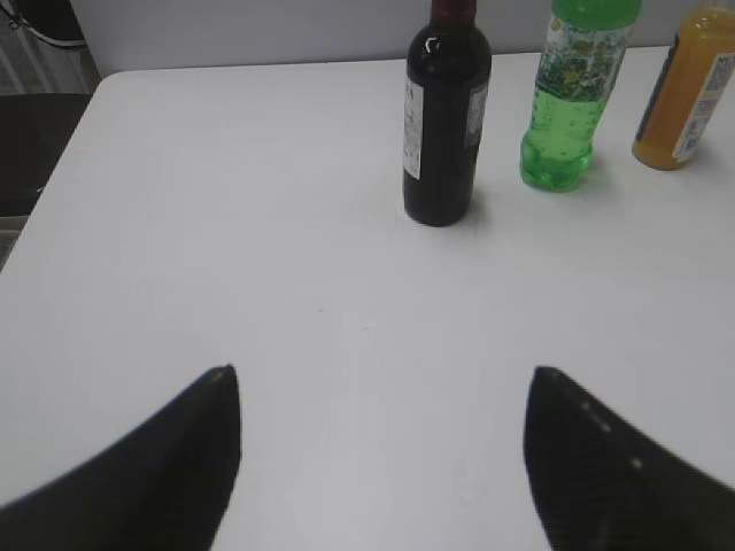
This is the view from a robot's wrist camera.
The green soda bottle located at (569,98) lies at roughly 43.7 cm from the camera.
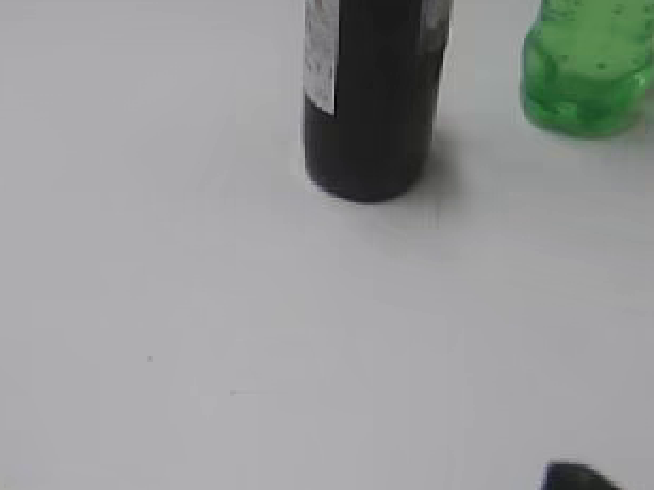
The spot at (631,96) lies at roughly 50.3 cm from the camera.
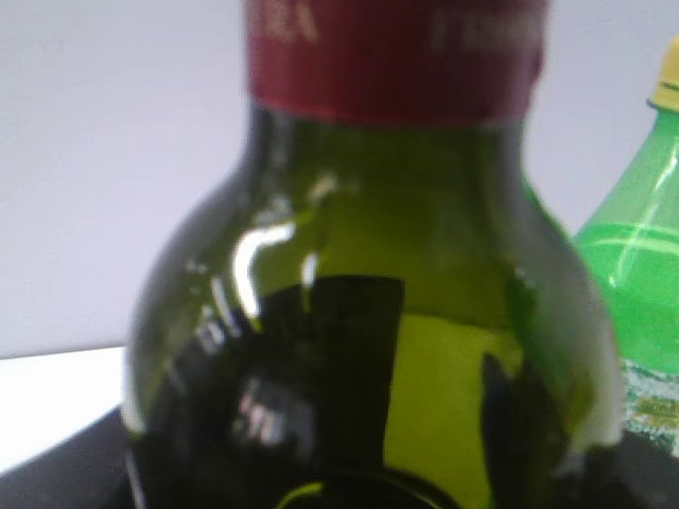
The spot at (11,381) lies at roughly 32.4 cm from the camera.
